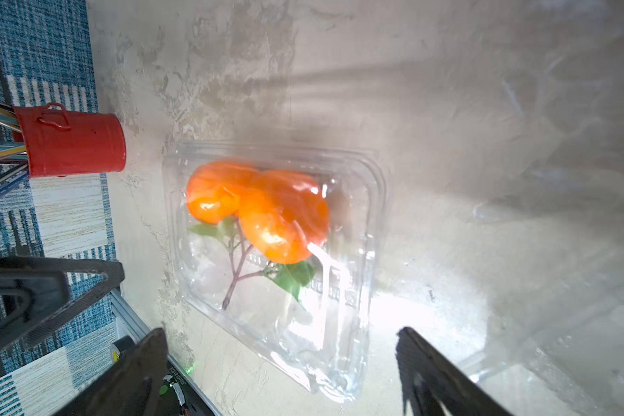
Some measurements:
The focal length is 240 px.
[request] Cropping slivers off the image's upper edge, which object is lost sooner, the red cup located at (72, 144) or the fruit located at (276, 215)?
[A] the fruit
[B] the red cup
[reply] [B]
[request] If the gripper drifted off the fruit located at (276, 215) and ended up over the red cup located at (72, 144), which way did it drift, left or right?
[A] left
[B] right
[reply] [A]
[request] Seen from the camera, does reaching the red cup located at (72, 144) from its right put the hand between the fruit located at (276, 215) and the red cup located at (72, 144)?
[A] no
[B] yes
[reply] [B]
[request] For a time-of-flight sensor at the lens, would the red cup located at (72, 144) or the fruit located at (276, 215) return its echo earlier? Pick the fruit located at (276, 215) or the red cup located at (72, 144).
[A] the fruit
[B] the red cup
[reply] [A]
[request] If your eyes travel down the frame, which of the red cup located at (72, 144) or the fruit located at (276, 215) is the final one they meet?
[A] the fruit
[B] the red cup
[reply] [A]
